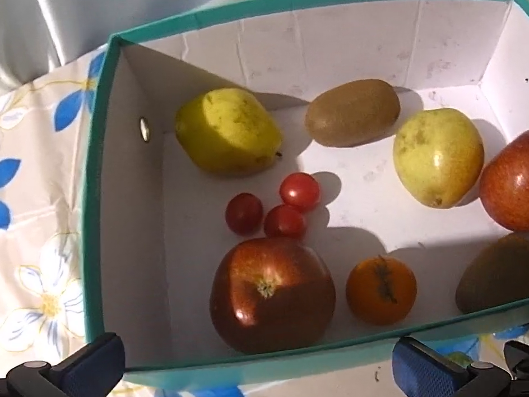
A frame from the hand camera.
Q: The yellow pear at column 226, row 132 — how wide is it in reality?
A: 6.0 cm
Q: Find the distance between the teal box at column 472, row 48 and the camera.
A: 27.6 cm
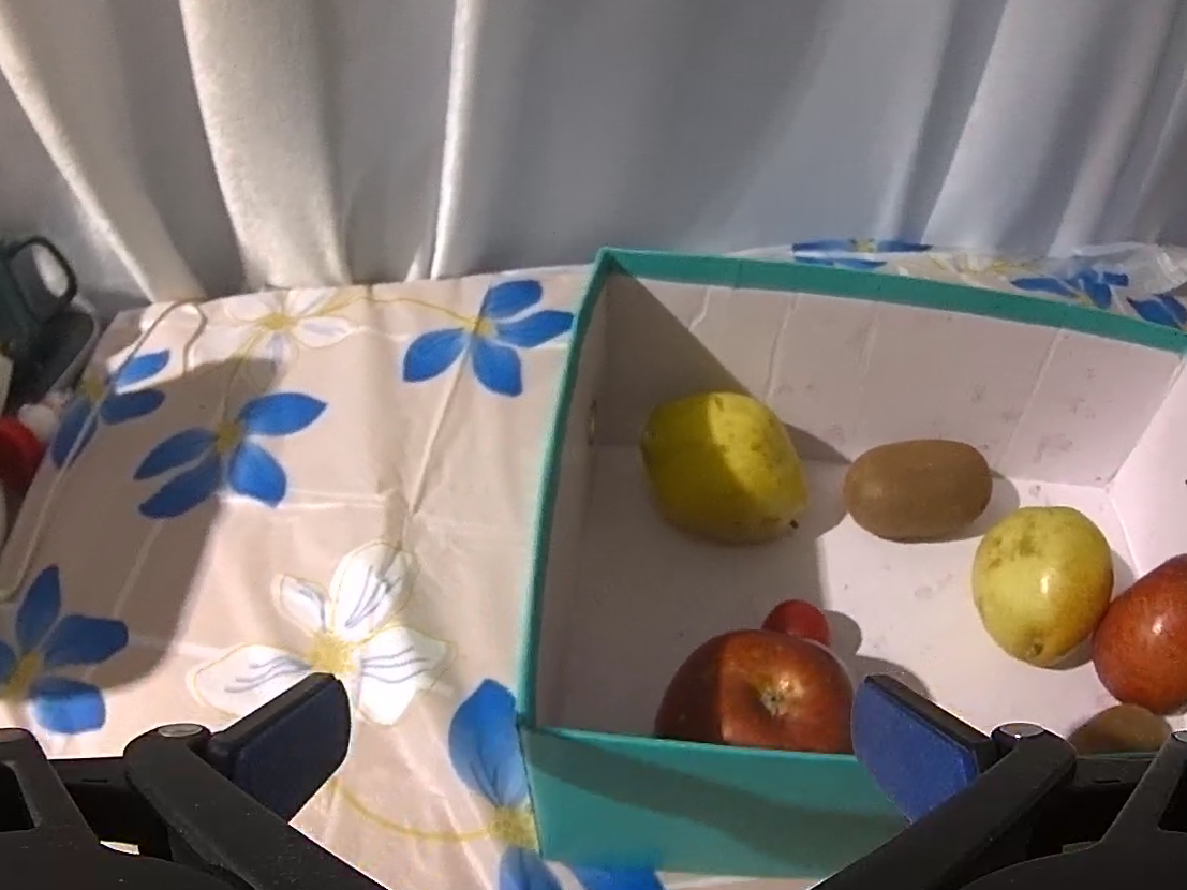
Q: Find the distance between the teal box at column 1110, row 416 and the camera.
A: 34.0 cm
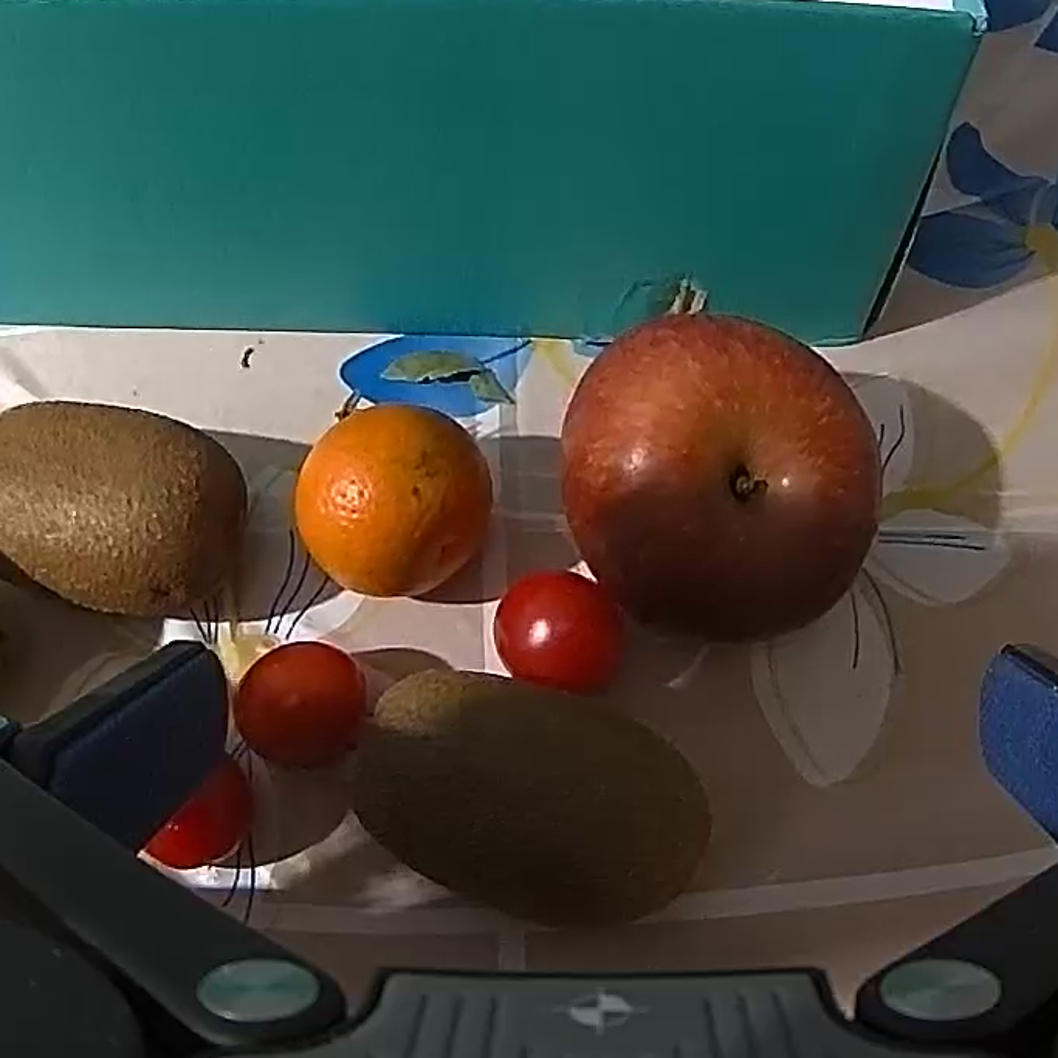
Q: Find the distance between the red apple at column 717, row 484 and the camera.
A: 21.9 cm
